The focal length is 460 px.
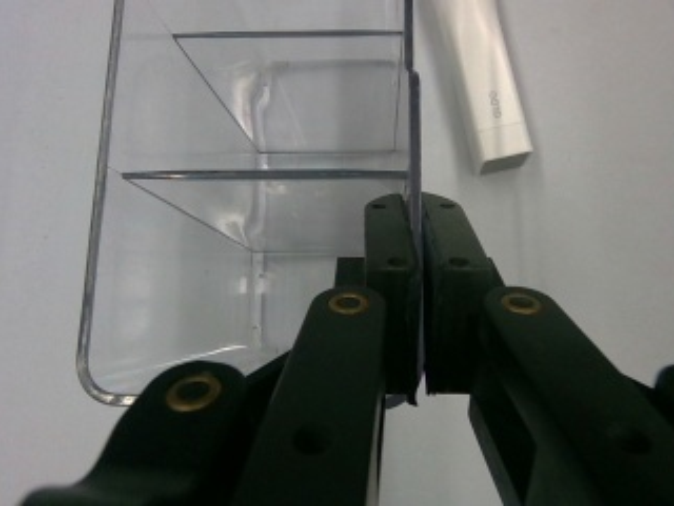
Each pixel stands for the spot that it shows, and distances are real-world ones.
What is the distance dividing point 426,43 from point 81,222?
0.176m

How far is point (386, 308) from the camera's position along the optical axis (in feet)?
0.270

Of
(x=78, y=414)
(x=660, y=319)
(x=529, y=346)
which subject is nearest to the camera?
(x=529, y=346)

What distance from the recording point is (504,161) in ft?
0.546

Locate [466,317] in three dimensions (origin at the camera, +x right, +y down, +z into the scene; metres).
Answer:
(0.024, 0.012, 0.081)

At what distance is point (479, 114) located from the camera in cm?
16.5

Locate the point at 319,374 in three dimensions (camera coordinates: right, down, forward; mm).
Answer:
(-2, 16, 63)

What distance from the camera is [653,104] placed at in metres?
0.171

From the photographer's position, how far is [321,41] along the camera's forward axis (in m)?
0.207

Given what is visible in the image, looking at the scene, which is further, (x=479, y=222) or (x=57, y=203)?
(x=57, y=203)

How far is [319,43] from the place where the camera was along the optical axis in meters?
0.207

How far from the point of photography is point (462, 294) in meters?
0.080

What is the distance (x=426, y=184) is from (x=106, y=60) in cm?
17.0

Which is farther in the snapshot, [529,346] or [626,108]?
[626,108]

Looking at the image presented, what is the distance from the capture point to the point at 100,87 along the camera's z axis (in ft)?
0.754

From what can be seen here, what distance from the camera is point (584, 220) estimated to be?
170 millimetres

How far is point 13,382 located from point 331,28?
213mm

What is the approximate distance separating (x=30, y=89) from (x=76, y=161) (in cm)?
5.0

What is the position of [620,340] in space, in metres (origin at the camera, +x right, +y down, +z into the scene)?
(0.106, 0.033, 0.161)

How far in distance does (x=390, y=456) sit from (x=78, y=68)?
0.763ft

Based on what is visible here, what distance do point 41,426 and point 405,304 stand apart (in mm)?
200

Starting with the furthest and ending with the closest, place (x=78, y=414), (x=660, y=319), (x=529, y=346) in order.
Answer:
1. (x=78, y=414)
2. (x=660, y=319)
3. (x=529, y=346)

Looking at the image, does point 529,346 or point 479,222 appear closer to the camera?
point 529,346
